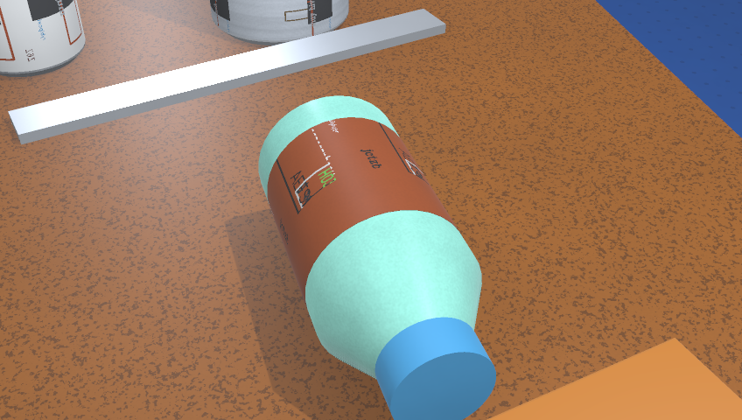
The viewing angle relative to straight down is 52 degrees.
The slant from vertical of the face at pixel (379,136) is 66 degrees.
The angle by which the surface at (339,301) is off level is 64 degrees.
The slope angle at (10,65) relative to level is 90 degrees.
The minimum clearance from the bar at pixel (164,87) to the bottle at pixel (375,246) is 10.4 cm.
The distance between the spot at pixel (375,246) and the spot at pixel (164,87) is 19.8 cm.
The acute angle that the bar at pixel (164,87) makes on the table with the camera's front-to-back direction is 60 degrees.
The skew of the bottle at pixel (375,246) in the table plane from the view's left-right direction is 72 degrees.
